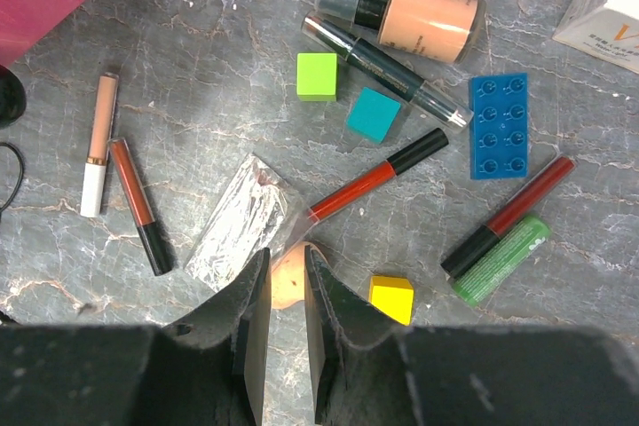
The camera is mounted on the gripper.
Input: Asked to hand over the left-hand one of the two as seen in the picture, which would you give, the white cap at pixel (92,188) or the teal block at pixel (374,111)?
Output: the white cap
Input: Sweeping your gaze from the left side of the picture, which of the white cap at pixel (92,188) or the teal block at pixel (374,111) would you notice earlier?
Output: the white cap
